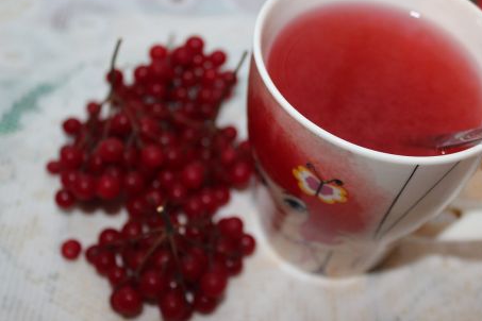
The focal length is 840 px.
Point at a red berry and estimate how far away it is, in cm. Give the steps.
Location: (127, 301)
Edge pixels: (113, 291), (140, 311)
Size in the image = √((140 - 113)² + (311 - 291)²) = 34 px
Real size ≈ 1.0 cm
Distance from the camera = focal length × real size / size in the image = 840 × 1.0 / 34 = 24.7 cm
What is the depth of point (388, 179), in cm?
20.9
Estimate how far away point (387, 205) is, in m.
0.218
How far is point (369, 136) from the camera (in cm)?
22.6
